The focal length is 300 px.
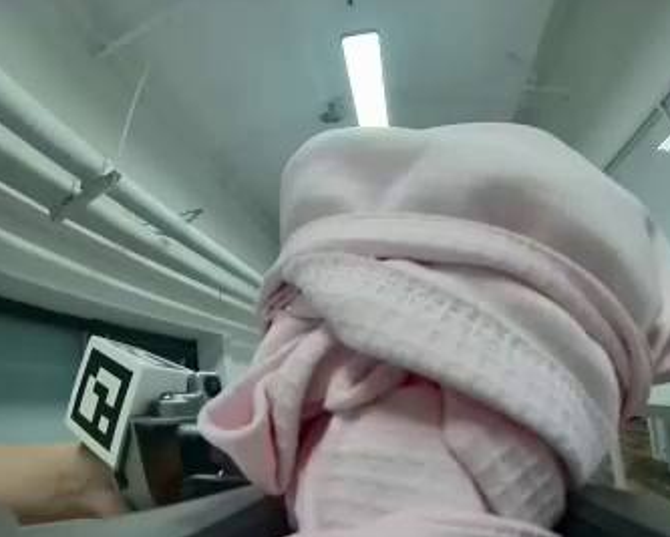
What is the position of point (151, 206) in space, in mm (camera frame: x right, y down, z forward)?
(-736, -265, 1210)

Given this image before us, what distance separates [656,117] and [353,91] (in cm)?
188.2

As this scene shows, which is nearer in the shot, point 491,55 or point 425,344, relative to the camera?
point 425,344

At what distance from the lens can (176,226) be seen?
53.51 inches

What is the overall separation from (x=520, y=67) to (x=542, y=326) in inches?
120.88

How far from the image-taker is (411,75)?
226.6cm

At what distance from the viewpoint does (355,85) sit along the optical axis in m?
1.746

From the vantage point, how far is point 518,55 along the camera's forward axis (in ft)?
6.631

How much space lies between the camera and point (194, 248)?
5.094 ft

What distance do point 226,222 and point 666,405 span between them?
3230mm

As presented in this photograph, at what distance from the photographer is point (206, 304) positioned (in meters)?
2.263

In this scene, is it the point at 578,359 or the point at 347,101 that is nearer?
the point at 578,359

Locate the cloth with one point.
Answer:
[429, 405]

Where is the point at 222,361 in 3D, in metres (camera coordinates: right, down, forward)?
(-0.908, 0.694, 2.339)

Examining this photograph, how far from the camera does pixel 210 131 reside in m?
2.431

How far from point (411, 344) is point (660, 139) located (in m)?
2.377

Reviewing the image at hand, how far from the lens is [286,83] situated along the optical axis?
2.161 meters

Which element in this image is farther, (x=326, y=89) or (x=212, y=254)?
(x=326, y=89)
